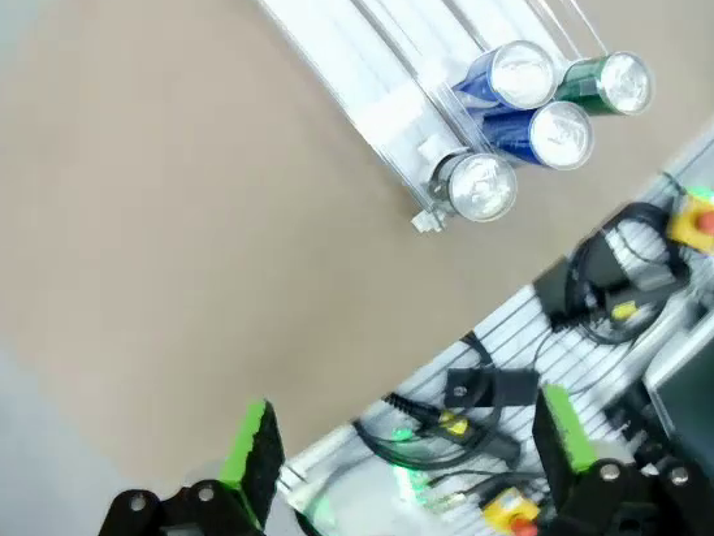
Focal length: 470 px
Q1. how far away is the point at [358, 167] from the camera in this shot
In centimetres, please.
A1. 45.4

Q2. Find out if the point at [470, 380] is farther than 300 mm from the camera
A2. Yes

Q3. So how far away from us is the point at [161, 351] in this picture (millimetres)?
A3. 491

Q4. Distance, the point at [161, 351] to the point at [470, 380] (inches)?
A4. 17.0

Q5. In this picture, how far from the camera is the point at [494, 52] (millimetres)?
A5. 303

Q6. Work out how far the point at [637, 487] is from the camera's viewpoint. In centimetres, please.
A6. 8.3

